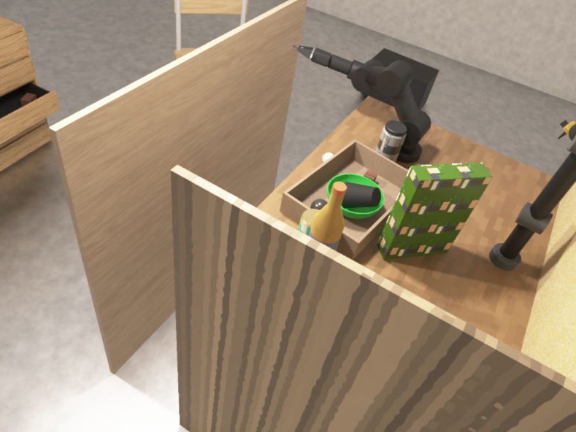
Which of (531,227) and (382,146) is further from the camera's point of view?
(382,146)

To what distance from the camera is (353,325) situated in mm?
901

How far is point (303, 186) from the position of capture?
1.433 meters

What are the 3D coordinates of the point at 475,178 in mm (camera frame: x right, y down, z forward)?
(457, -92, 1170)

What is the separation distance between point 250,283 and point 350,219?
0.517 meters

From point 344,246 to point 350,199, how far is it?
0.522ft

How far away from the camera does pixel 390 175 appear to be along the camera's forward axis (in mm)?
1561

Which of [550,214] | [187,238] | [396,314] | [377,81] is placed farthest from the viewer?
[377,81]

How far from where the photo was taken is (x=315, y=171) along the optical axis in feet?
4.749

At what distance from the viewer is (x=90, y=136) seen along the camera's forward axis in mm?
1178

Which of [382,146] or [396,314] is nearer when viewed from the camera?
[396,314]

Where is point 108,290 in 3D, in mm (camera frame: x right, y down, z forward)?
(-594, 248, 1589)

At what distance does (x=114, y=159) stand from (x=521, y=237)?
112.5 centimetres

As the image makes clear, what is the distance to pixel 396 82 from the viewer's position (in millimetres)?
1518

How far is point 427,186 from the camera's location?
1.150 metres

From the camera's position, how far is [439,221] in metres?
1.267

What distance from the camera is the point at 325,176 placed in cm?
153.7

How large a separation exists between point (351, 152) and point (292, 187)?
13.04 inches

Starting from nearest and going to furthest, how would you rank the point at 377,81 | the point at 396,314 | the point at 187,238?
the point at 396,314 < the point at 187,238 < the point at 377,81

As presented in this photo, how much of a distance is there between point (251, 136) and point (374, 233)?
0.843 m

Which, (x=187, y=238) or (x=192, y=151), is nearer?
(x=187, y=238)

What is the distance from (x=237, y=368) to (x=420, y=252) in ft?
1.957

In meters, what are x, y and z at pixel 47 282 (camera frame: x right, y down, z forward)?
(-1.087, 0.299, 2.173)
